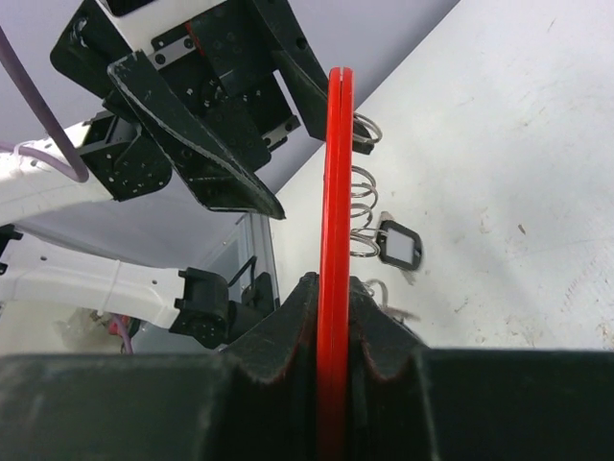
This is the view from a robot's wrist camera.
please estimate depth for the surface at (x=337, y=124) 0.113 m
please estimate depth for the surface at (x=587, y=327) 0.306 m
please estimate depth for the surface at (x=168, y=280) 0.551 m
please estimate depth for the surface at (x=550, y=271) 0.346 m
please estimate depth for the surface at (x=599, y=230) 0.328 m
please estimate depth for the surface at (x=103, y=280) 0.508 m
